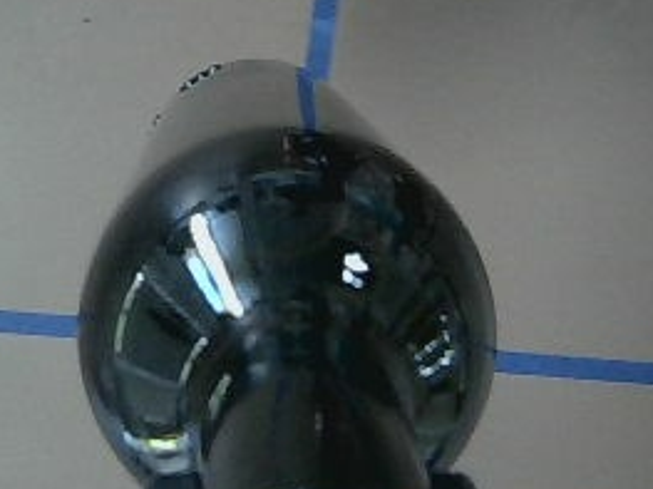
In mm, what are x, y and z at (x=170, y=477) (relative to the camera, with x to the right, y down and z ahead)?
(-21, 32, 160)

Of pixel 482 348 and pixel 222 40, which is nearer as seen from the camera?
pixel 482 348

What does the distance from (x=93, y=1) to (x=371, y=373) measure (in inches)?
12.03

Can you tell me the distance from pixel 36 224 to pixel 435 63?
0.574ft

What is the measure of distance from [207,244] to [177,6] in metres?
0.27

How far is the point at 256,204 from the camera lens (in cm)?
19.3

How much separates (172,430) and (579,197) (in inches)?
12.79

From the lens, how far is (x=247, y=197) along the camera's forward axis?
194mm

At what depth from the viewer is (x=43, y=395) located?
1.617ft

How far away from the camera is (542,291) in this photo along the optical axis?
0.50m

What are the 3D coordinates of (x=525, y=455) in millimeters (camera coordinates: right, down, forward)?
(86, 91, 523)

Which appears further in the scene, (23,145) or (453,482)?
(23,145)

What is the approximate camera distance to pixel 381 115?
46.2 centimetres

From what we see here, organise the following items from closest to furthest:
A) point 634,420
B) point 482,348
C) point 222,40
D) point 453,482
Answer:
point 453,482 → point 482,348 → point 222,40 → point 634,420

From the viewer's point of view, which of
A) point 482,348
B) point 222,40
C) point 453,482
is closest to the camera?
point 453,482

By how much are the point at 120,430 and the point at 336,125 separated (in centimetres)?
6.9

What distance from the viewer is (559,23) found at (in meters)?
0.46

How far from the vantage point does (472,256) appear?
20.8 centimetres

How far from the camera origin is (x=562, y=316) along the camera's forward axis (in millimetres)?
501

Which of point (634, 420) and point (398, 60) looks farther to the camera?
point (634, 420)

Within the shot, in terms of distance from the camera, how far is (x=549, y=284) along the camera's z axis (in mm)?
495

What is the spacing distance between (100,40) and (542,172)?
0.19 metres

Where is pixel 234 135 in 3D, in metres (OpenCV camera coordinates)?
(-0.017, -0.020, 0.209)
